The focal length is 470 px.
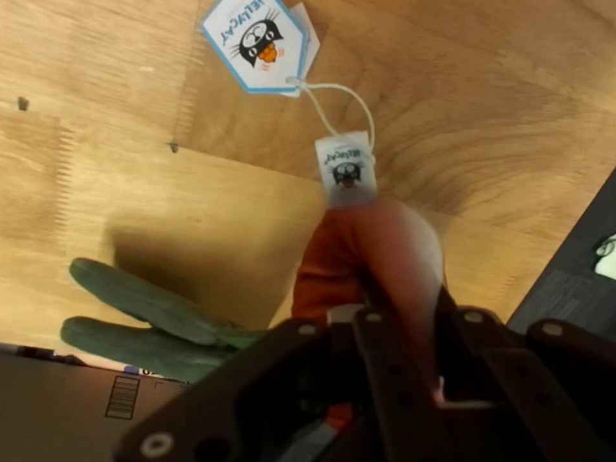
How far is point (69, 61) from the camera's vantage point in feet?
0.662

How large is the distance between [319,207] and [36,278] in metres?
0.159

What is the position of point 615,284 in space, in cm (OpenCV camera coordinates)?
(136.5, 23.8, 208.2)

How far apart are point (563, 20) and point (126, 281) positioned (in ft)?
0.780

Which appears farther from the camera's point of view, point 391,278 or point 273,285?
point 273,285

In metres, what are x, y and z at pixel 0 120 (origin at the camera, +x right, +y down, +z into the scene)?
(-0.137, -0.049, 0.211)

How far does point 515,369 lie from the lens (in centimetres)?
9.7

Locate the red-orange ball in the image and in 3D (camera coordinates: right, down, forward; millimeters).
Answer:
[371,250], at (20, 6, 146)

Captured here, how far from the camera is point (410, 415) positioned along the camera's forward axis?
8.3 centimetres

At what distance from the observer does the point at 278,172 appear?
24.1cm

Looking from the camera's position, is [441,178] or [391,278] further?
[441,178]

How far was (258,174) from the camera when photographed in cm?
24.0

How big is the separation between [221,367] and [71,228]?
17.5 centimetres

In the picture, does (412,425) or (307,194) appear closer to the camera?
(412,425)

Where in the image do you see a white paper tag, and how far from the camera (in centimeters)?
[258,47], 20.6 centimeters

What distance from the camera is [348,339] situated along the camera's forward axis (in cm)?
12.3

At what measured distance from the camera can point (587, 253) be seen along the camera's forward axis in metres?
1.947

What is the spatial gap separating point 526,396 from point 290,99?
0.170 meters

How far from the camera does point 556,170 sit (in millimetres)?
263
